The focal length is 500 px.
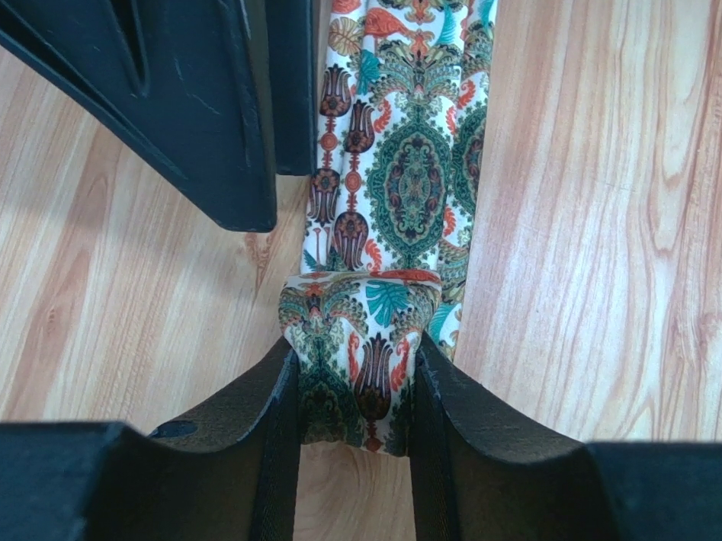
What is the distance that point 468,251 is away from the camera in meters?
0.157

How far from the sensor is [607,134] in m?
0.166

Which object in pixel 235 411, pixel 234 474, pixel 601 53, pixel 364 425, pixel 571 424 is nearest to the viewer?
pixel 234 474

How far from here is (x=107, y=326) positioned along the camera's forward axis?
165mm

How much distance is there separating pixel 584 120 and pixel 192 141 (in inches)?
5.18

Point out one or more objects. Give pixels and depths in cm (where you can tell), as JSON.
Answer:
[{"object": "tie", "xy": [415, 168]}, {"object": "wooden table", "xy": [646, 225], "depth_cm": 15.9}]

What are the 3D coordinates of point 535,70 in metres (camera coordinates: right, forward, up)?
(0.061, 0.172, 0.070)

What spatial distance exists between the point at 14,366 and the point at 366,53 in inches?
6.19

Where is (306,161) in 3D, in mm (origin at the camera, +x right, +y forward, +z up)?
(-15, 141, 31)

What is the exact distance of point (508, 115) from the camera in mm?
170

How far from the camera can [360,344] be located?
0.120 metres

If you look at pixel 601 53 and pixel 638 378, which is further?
pixel 601 53

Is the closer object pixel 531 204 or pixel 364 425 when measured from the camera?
pixel 364 425

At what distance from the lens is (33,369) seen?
0.537 feet

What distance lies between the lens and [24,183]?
0.177 metres

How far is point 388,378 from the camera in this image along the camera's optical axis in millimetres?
119

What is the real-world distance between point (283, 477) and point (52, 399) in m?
0.105

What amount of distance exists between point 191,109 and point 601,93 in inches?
5.50
